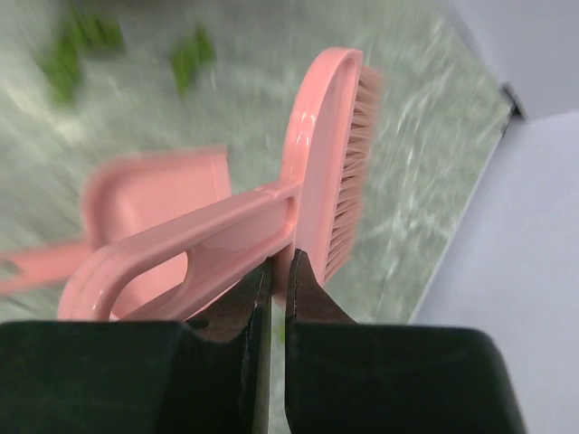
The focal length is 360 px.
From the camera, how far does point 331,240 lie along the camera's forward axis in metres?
0.189

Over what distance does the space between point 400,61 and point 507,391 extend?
45.1cm

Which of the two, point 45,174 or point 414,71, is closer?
point 45,174

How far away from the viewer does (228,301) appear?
9.0 cm

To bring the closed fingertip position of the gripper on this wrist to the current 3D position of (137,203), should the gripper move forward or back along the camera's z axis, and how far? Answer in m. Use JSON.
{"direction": "forward", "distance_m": 0.154}

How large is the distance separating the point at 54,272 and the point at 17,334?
26.6cm

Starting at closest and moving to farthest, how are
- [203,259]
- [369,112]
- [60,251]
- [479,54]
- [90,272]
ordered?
1. [90,272]
2. [203,259]
3. [369,112]
4. [60,251]
5. [479,54]

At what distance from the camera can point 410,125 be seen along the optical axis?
0.429 m

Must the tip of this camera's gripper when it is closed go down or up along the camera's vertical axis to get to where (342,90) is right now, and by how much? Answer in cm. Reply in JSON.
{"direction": "up", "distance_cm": 7.2}

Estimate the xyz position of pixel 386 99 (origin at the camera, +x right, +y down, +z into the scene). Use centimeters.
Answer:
(10.6, -13.6, 41.4)

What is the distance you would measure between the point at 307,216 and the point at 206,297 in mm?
63

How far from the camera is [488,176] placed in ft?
1.639

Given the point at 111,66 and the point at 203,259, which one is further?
the point at 111,66

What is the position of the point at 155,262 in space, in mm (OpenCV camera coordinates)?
(-31, 10, 77)

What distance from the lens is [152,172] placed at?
0.308 m

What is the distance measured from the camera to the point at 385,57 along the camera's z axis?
412 mm

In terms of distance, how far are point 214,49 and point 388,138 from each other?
213 millimetres

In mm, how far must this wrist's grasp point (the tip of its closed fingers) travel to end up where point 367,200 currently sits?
273

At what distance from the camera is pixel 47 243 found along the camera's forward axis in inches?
10.99

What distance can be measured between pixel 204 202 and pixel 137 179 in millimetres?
59

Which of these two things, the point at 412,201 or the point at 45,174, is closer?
the point at 45,174

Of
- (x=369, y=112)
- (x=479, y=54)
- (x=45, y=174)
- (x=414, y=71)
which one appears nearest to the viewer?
(x=369, y=112)

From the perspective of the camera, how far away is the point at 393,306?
16.68 inches

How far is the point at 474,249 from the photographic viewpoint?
0.469 meters

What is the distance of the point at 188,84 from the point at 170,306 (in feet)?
0.925

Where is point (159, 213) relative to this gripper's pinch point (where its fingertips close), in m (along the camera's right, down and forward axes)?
(-0.115, -0.020, 0.162)

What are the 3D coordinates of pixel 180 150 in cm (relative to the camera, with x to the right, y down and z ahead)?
(-10.4, -5.8, 32.0)
